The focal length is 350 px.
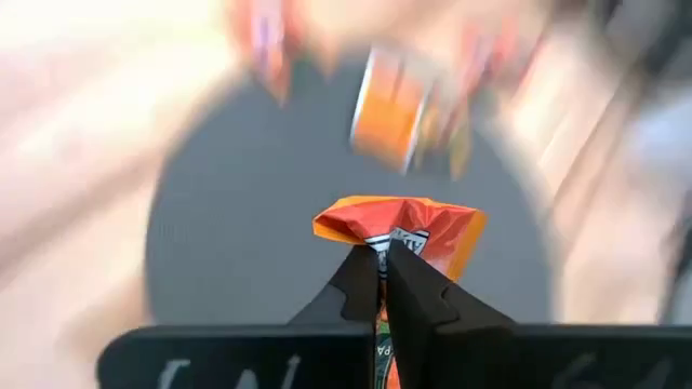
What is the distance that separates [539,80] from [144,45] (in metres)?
0.44

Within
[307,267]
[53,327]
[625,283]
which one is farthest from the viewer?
[625,283]

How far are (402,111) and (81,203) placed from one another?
0.26 metres

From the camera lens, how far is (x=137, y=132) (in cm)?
23.7

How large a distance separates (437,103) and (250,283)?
24.8cm

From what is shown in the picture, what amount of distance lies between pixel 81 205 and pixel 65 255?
0.100ft

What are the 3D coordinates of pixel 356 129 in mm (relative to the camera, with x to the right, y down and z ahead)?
(6, -60, 305)

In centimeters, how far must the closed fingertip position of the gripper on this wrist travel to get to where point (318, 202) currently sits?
16.8

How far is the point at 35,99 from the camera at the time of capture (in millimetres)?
218

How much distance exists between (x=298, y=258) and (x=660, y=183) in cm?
54.0

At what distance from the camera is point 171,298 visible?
8.49 inches

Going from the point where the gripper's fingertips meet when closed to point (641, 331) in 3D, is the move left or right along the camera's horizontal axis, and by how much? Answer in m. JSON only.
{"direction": "right", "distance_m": 0.020}

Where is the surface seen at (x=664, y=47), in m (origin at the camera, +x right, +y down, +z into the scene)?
(0.462, -0.221, 0.508)

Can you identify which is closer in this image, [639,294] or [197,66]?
[197,66]

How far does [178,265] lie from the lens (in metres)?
0.22

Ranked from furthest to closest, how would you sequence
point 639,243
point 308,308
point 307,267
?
1. point 639,243
2. point 307,267
3. point 308,308

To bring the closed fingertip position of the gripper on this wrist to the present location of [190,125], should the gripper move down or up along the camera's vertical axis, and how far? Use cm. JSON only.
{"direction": "up", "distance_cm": 7.1}

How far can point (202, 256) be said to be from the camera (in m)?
0.23

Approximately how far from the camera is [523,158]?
1.286 feet

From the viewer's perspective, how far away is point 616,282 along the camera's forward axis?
399 mm

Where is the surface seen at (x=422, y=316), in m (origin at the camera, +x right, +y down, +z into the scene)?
(0.013, 0.022, 0.064)

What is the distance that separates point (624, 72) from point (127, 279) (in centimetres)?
71.3

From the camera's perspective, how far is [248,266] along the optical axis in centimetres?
23.9

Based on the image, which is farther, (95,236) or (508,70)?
(508,70)

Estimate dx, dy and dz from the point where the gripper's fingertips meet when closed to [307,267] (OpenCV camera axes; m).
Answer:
(-0.040, 0.032, 0.146)

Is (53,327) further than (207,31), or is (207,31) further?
(207,31)

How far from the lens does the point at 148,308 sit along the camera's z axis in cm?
21.0
